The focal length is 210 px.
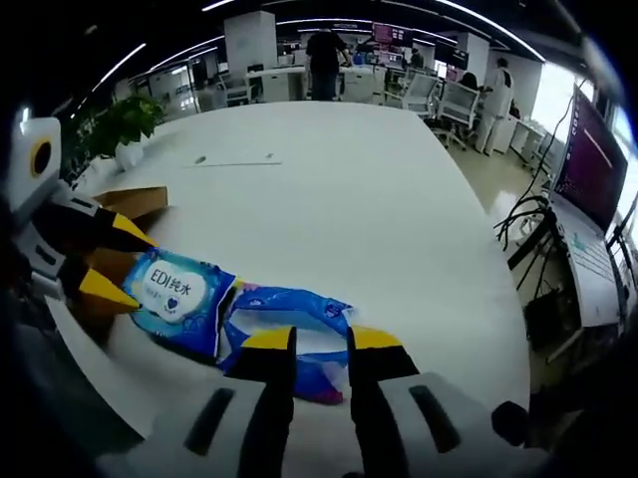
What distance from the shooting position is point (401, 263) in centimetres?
26.9

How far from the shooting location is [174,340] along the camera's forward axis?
16.6cm

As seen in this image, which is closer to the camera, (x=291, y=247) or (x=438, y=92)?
(x=291, y=247)

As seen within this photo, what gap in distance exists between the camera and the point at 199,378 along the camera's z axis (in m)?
0.169

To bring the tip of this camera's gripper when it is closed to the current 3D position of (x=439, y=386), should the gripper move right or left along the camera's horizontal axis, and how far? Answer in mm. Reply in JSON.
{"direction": "right", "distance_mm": 27}

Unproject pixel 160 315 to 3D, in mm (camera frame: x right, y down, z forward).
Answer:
(-187, 94, 182)

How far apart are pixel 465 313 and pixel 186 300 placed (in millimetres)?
345

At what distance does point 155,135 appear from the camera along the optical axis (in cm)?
79.5

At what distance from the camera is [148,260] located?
233mm

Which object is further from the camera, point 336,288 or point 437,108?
point 437,108

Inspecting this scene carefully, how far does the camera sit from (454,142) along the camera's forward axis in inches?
95.76

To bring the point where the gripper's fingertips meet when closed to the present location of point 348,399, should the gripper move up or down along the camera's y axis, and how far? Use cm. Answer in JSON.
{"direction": "down", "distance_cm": 11.1}

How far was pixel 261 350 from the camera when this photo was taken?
77 millimetres

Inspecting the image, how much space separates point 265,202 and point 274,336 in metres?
0.291

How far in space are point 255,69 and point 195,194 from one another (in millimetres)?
5397

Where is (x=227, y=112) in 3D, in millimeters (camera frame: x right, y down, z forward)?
(-449, -604, 826)

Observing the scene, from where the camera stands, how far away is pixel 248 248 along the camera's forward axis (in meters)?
0.290

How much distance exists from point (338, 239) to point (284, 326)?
6.37 inches

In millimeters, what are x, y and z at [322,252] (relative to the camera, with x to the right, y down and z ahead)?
(4, 23, 284)

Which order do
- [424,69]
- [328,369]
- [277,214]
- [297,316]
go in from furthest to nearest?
1. [424,69]
2. [277,214]
3. [297,316]
4. [328,369]

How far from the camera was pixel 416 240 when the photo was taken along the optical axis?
0.962ft

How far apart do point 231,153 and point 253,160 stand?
0.096 meters

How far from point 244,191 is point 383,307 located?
12.40 inches

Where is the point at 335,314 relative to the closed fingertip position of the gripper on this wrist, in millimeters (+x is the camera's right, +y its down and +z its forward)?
(3, 16, 53)

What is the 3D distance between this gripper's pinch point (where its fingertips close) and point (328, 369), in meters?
0.059

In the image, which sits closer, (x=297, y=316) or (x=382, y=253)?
(x=297, y=316)

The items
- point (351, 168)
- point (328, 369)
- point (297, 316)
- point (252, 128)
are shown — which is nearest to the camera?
point (328, 369)
